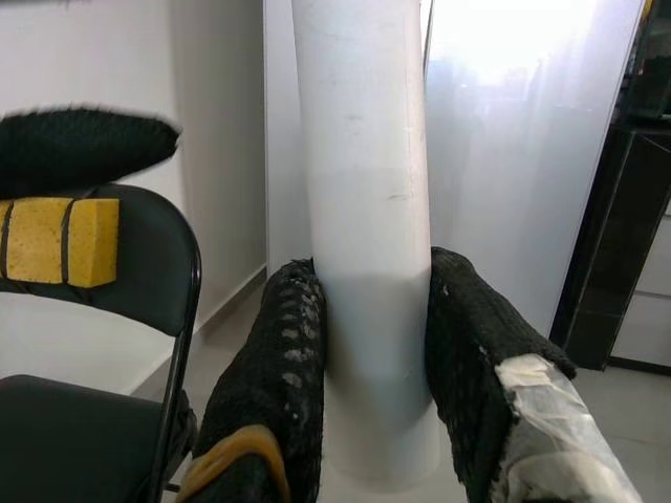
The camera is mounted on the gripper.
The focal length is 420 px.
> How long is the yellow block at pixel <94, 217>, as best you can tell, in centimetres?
11.8 cm
